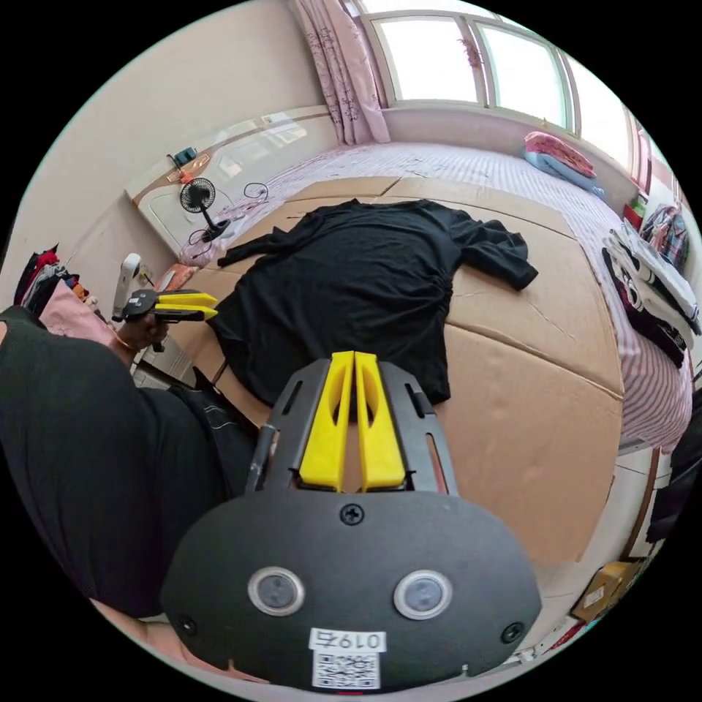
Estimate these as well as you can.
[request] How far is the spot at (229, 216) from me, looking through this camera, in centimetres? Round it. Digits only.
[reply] 83
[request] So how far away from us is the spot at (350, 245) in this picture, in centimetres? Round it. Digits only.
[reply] 40
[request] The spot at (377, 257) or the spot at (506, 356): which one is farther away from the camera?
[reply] spot at (377, 257)
